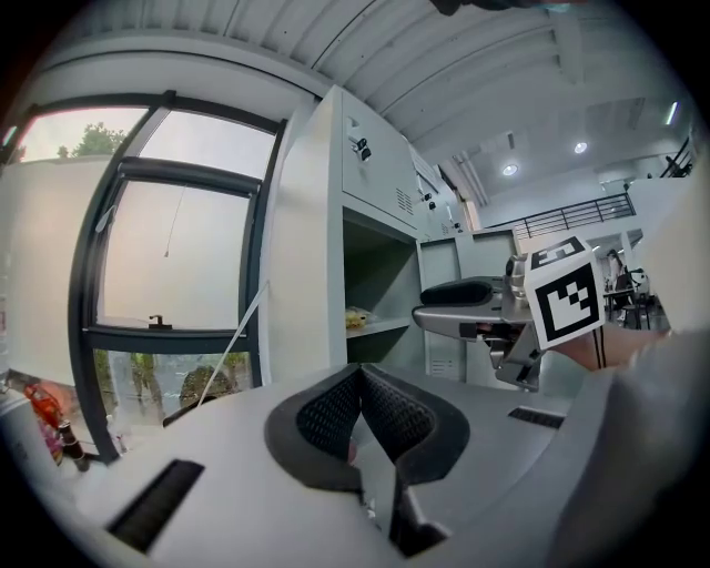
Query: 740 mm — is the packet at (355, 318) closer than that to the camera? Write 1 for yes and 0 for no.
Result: 1
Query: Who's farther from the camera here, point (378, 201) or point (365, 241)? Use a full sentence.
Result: Out of point (378, 201) and point (365, 241), the one further from the camera is point (365, 241).
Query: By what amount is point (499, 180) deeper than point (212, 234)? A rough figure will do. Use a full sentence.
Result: From the camera, point (499, 180) is more distant than point (212, 234) by 3385 mm.
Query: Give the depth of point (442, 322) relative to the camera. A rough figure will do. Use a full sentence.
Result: Along the camera's viewing axis, point (442, 322) is 156 mm out.
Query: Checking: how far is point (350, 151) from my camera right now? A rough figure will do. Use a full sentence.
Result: Seen from the camera, point (350, 151) lies at a depth of 302 mm.
